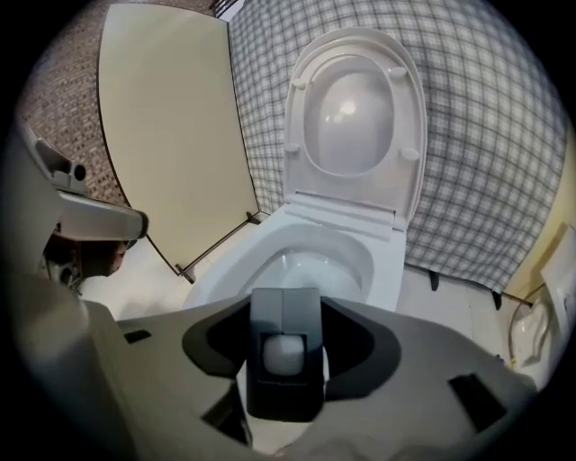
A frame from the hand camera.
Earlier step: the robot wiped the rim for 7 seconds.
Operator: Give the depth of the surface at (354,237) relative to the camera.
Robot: Roughly 11.9 in from the viewpoint.
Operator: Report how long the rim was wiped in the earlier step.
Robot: The rim was wiped for 7 seconds.
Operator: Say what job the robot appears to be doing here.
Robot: It seems to be working at a toilet, possibly to clean it.
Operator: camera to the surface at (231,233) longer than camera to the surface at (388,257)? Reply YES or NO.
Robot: YES
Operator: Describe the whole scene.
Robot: A white toilet with its lid and seat raised stands on a pale floor, seen through a round wide-angle view. Behind it hangs a checked grey and white surface, with a cream panel to the left. Grey and black gripper parts fill the bottom of the view, and more machinery shows at the left edge.
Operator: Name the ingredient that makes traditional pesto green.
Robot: Fresh basil.
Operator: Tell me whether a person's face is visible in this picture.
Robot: No, there is no person's face in view.
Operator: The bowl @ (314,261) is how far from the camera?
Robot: I'd say 17.0 in.
